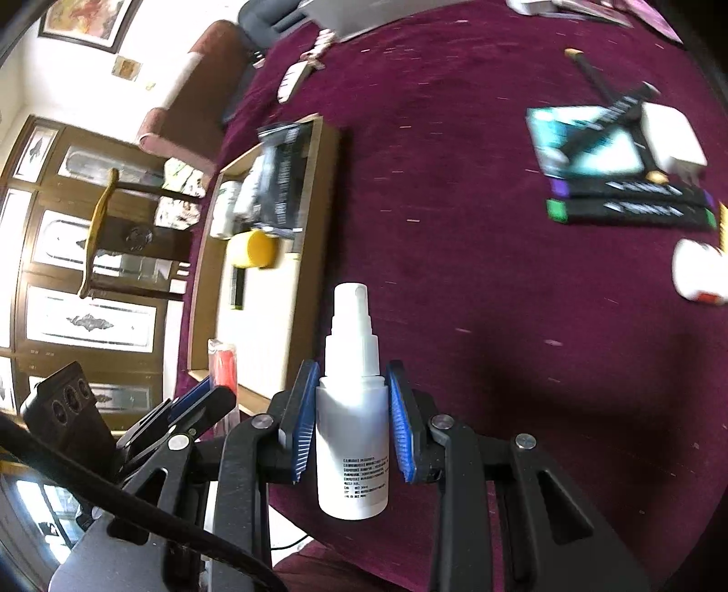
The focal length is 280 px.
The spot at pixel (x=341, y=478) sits 8.6 centimeters from the camera.
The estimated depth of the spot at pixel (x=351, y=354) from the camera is 10.2 centimeters.
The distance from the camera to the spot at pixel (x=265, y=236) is 27.6 centimeters.
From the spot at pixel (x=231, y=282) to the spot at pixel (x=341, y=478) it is 29.0 centimeters.
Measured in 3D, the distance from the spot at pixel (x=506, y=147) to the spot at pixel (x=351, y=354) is 18.8 centimeters.
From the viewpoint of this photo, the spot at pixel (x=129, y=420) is 222.1 centimeters away.
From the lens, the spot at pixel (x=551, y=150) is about 13.0 centimeters away.
